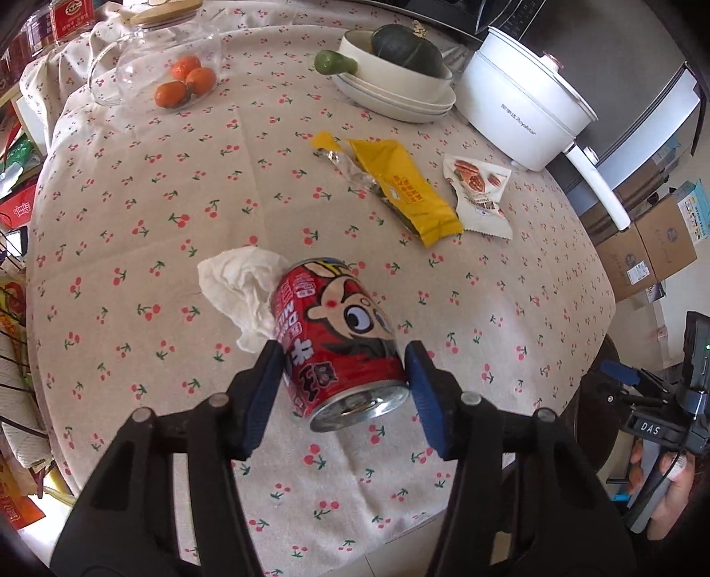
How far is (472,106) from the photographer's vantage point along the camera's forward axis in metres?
0.33

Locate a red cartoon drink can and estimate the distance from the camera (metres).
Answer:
[341,337], 0.112 metres

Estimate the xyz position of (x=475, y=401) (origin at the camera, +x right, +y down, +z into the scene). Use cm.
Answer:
(4.3, 4.0, 7.5)

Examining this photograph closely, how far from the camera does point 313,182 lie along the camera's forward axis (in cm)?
22.6

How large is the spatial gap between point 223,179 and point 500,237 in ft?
0.92

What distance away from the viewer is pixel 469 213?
23.9 centimetres

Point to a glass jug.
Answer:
(150, 66)

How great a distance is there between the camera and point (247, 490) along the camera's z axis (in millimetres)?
125

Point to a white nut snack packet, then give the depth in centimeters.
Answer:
[481,190], 26.5 centimeters

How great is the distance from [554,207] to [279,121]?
1.447ft

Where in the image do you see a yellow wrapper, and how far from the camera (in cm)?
[399, 187], 24.8 cm

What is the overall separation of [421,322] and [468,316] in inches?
1.92

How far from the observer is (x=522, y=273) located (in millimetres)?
248

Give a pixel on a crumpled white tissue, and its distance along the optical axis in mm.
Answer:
(239, 289), 144 mm

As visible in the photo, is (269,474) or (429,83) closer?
(269,474)

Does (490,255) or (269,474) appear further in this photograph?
(490,255)

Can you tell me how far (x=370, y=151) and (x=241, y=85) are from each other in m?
0.20

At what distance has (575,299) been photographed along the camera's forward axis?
0.27m

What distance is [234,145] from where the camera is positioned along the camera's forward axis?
0.728ft

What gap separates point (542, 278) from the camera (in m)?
0.26

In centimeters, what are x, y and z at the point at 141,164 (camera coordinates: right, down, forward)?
(-19.0, -10.8, 18.8)

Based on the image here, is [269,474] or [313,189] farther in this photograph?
[313,189]
